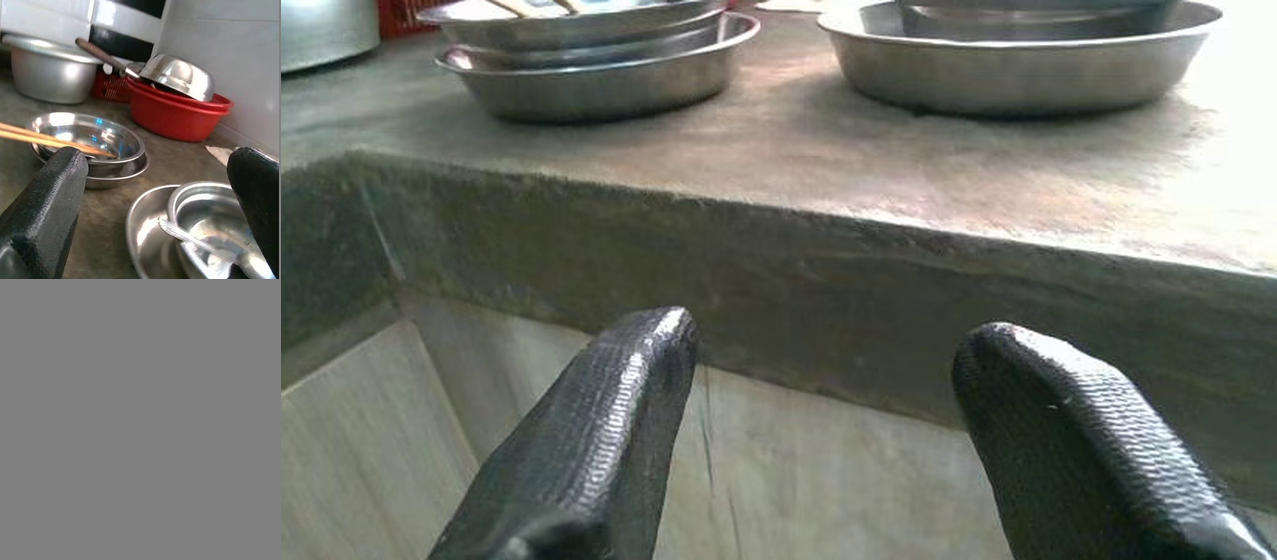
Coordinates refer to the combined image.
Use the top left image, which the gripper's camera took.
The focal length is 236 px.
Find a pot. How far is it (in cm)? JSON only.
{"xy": [51, 70], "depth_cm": 50.9}
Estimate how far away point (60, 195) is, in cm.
6.8
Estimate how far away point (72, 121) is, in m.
0.36
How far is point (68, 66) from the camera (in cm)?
51.7
